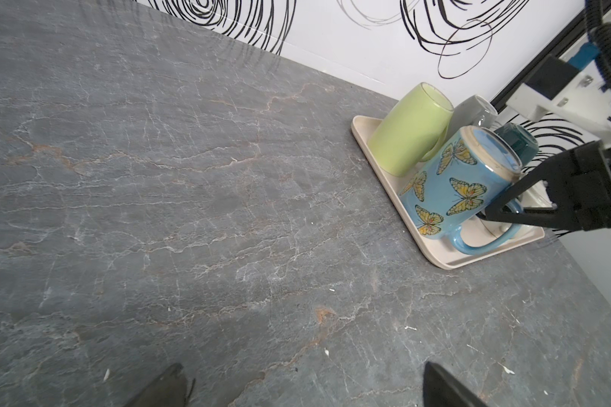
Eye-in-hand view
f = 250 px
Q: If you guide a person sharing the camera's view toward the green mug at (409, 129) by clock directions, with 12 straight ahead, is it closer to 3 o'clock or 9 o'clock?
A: 3 o'clock
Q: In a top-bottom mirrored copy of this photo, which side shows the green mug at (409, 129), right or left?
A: right
